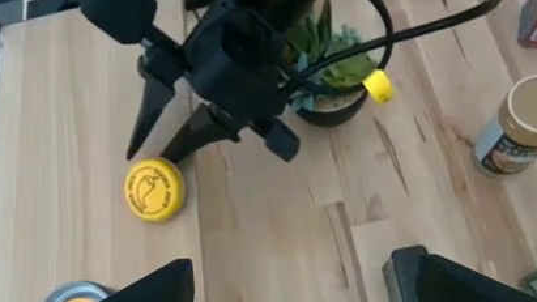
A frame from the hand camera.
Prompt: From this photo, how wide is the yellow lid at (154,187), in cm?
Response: Best guess: 5.0 centimetres.

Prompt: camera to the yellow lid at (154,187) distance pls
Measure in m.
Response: That's 0.336 metres.

